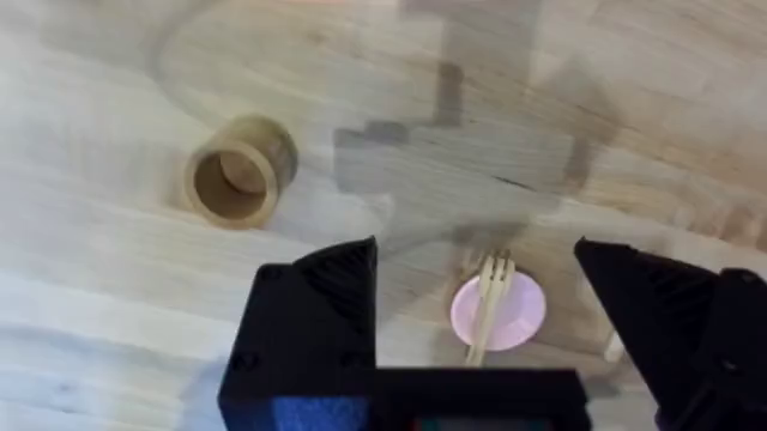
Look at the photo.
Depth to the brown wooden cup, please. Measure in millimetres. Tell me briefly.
The distance between the lens and the brown wooden cup is 315 millimeters.
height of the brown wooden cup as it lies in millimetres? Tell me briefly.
In this pose, the height of the brown wooden cup is 58 millimeters.
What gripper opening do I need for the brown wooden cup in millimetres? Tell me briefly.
Edge to edge, the brown wooden cup spans 53 millimeters.
